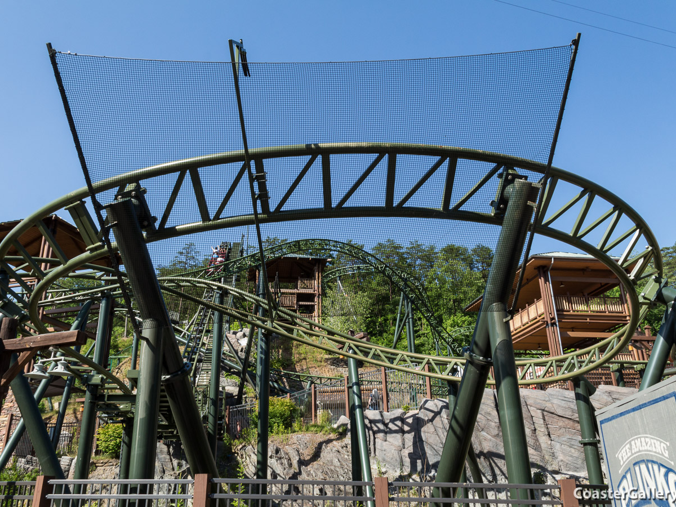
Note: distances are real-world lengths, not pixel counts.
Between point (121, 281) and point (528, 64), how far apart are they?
495 centimetres

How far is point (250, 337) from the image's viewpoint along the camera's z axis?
1276 centimetres

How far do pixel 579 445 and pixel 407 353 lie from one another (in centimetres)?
871

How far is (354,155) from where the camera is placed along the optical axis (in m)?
5.93

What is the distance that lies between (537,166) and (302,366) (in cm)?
2447

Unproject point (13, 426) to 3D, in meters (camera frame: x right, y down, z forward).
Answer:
(-11.88, 6.35, 19.73)

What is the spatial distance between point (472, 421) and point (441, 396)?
509 inches

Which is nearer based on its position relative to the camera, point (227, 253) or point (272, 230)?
point (272, 230)

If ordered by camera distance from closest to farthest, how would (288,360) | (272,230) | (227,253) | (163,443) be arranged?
(272,230), (227,253), (163,443), (288,360)

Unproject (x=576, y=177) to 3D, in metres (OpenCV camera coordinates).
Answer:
(2.81, -0.90, 6.33)

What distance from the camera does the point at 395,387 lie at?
17106 millimetres

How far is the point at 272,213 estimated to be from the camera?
606cm

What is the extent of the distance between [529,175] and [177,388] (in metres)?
4.67

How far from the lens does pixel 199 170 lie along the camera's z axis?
19.1 ft

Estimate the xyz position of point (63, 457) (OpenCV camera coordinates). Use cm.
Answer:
(-888, 660, 1744)

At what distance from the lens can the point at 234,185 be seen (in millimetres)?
5916

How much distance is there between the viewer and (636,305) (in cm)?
778

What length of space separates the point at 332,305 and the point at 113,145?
19.0m

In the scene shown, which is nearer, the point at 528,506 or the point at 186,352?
the point at 528,506

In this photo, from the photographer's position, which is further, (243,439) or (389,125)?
(243,439)

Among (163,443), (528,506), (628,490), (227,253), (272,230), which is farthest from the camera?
(163,443)

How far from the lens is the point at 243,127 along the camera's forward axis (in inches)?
212

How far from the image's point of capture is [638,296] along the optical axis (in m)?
8.36
